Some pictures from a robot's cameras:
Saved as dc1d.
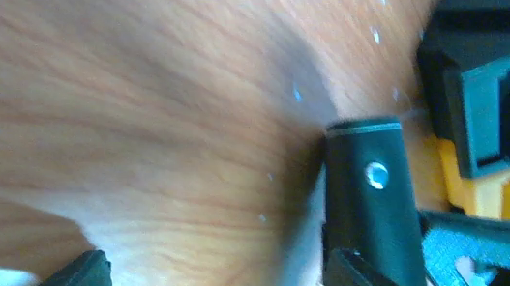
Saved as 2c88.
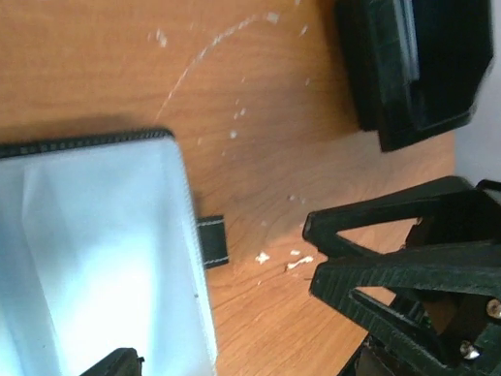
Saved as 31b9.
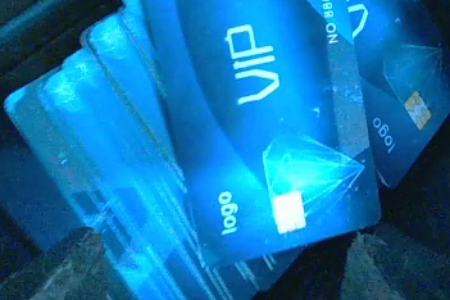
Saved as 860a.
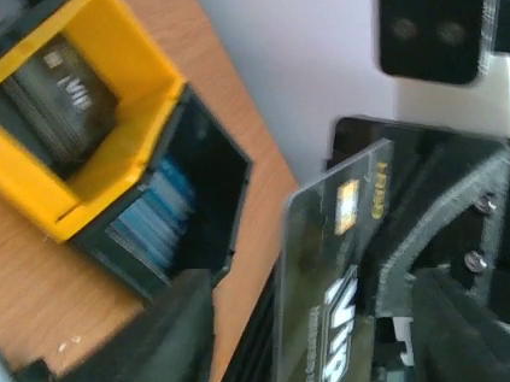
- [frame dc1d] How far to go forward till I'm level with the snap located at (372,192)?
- 0.032 m.
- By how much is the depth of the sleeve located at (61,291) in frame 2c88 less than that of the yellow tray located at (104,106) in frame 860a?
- 0.314 m.
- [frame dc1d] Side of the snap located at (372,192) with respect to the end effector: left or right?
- Right.
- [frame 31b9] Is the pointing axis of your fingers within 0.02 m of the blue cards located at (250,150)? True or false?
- True.
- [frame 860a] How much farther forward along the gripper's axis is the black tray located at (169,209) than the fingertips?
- 0.305 m.
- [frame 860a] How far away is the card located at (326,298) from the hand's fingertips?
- 0.012 m.
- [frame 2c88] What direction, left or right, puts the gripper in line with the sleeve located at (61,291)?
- Left.
